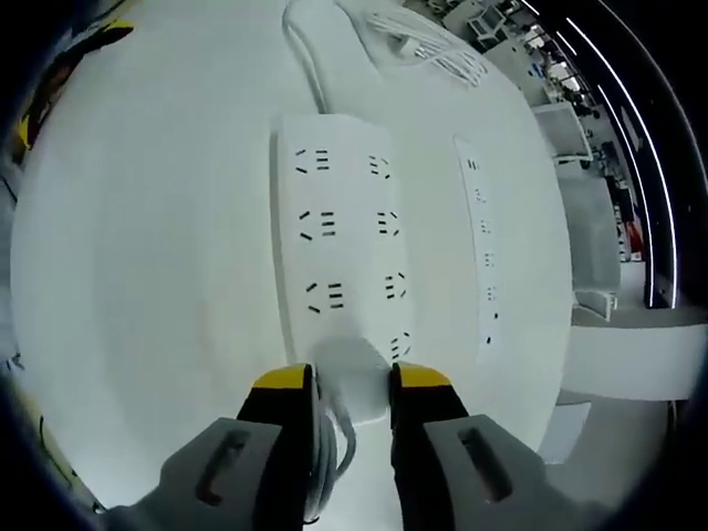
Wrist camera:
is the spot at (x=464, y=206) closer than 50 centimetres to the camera yes
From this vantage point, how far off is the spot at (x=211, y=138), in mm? 137
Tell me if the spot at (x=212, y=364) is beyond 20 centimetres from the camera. no
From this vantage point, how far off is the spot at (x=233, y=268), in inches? 5.7
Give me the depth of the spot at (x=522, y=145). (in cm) 37.8
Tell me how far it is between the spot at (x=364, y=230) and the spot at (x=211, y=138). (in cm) 13.9
